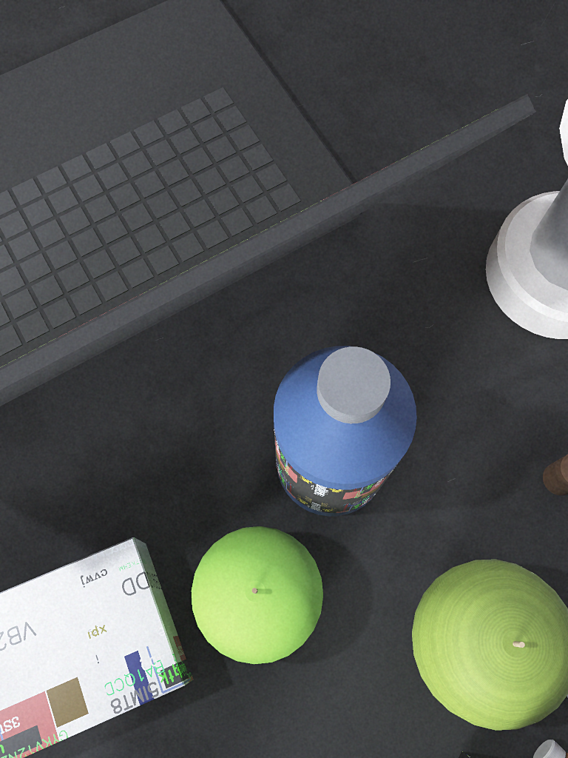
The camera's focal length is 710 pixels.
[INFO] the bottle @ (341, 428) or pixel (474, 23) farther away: pixel (474, 23)
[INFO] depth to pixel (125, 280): 474 mm
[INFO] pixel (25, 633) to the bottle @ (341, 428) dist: 210 mm
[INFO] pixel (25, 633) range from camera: 379 mm
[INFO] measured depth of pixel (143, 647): 377 mm
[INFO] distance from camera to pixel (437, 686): 358 mm
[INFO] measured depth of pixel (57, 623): 381 mm
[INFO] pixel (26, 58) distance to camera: 548 mm
